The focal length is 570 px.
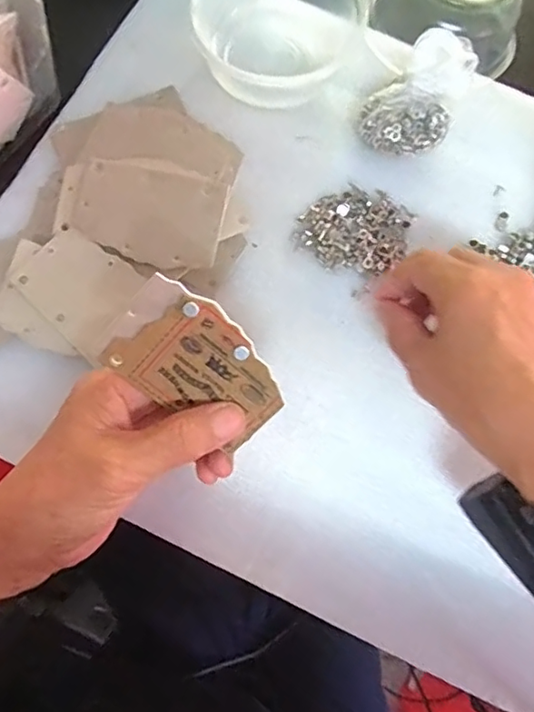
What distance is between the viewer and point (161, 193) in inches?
13.41

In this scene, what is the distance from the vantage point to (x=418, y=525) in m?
0.32

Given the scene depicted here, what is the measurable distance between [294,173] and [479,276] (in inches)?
6.60

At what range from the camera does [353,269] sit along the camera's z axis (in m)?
0.36

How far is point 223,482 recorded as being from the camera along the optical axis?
32.7 cm

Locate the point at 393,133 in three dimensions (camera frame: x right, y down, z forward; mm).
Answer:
(82, -144, 370)

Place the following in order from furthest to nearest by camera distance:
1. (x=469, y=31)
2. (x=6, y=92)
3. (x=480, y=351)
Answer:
1. (x=469, y=31)
2. (x=6, y=92)
3. (x=480, y=351)

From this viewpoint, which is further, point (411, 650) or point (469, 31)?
point (469, 31)

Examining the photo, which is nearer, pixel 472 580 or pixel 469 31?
pixel 472 580

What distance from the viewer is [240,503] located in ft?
1.07

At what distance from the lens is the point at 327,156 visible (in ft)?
1.28

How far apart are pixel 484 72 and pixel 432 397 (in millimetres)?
279

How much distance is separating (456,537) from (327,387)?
0.361 ft

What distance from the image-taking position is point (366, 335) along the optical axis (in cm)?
34.8

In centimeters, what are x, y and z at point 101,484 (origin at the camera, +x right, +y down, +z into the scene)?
(-7.1, 5.5, 24.5)

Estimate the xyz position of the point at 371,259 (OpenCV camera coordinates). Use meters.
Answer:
(0.066, -0.061, 0.360)

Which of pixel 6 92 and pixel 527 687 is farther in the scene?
pixel 6 92

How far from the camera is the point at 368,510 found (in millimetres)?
325

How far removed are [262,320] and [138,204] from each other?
3.95 inches

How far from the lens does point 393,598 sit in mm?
316

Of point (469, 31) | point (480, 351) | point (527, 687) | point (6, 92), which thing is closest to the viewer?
point (480, 351)

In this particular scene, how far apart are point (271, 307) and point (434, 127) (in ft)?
0.51

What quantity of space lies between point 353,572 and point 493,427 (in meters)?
0.13
